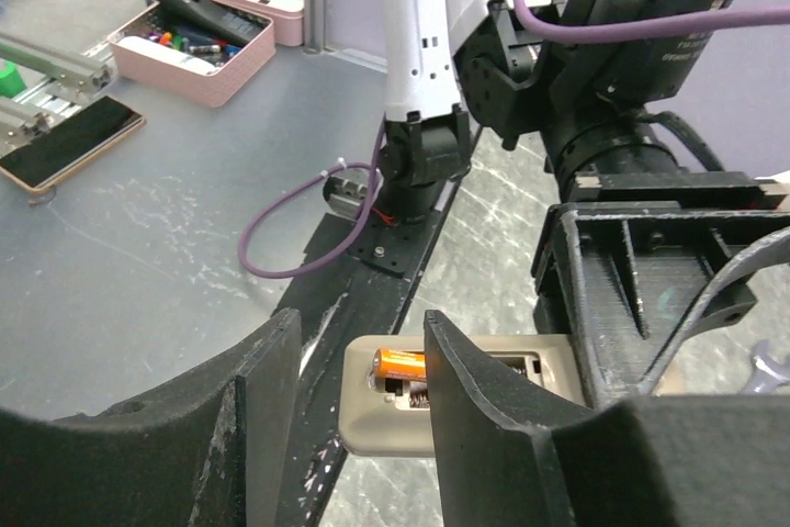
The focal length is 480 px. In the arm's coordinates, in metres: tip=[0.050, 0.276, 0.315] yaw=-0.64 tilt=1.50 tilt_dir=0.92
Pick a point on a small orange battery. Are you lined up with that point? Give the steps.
Small orange battery: pixel (397, 365)
Spot straight below the gripper: (349, 378)
Gap right in the image: about 0.017 m
Gap up in the image: about 0.000 m
Image right, in the arm's axes = (cos(yaw), sin(yaw)) = (cos(-0.64), sin(-0.64)) = (0.802, -0.597)
Image up, in the arm's axes = (-sin(yaw), cos(yaw)) = (0.597, 0.802)
Move = gap right * image right + gap up * image up = 0.017 * (0.802, -0.597) + 0.000 * (0.597, 0.802) = (0.014, -0.010) m
Goal = tip + move = (0.050, 0.276) + (0.014, -0.010) = (0.064, 0.266) m
Distance to move = sqrt(0.014^2 + (-0.010)^2) = 0.017 m
Lined up (within 0.02 m)? 0.017 < 0.02, so yes
